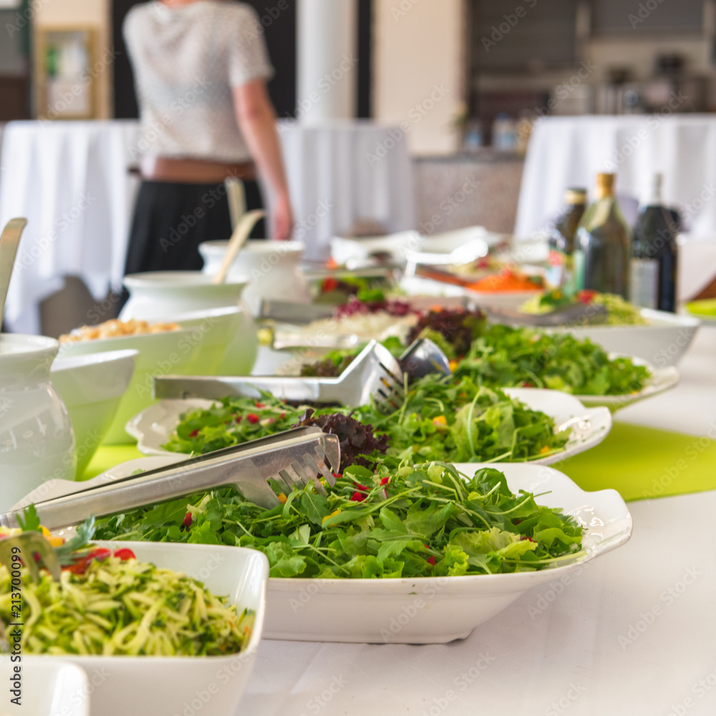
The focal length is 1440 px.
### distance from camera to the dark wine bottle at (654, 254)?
2.99 meters

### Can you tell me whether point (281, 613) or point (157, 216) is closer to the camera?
point (281, 613)

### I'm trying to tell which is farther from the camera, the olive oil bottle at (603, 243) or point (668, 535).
the olive oil bottle at (603, 243)

